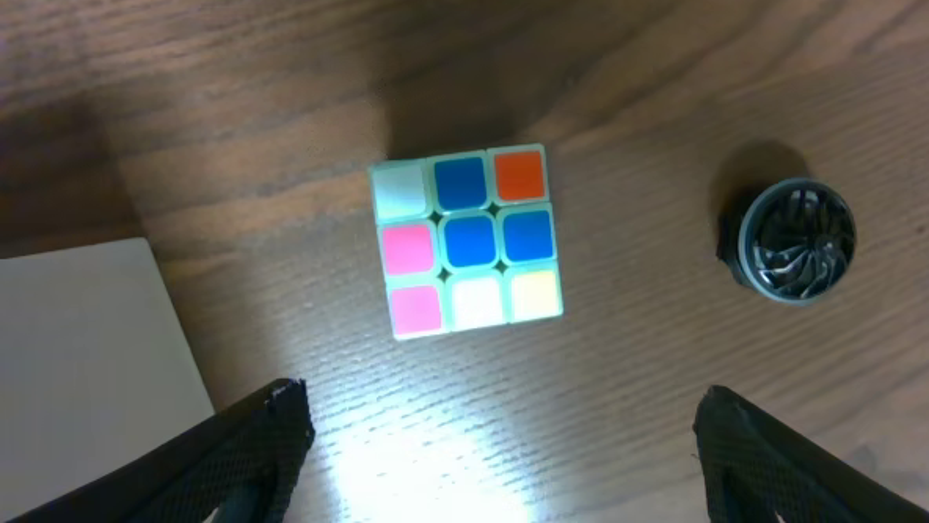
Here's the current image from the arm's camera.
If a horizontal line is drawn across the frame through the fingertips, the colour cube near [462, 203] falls above it.
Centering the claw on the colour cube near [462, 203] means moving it 11 millimetres to the left and 15 millimetres up.
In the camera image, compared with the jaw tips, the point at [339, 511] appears lower.
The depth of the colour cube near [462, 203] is 159 millimetres.
